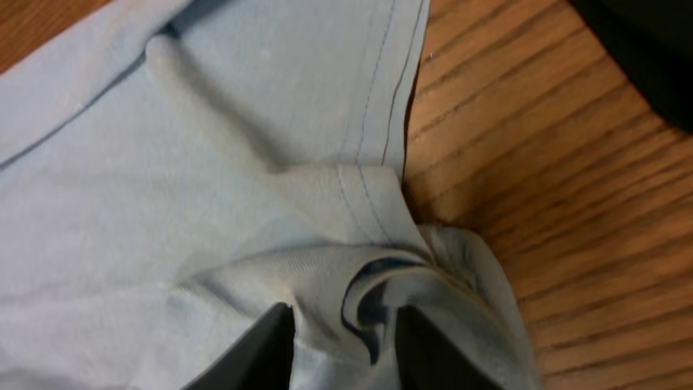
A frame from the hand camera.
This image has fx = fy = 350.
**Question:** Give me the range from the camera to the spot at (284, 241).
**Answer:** About 13.4 centimetres

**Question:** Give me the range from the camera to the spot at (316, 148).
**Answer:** About 12.7 centimetres

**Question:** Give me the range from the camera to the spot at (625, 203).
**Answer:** About 10.3 centimetres

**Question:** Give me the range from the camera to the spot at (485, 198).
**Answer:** About 11.4 centimetres

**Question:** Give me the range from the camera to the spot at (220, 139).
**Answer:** About 13.2 centimetres

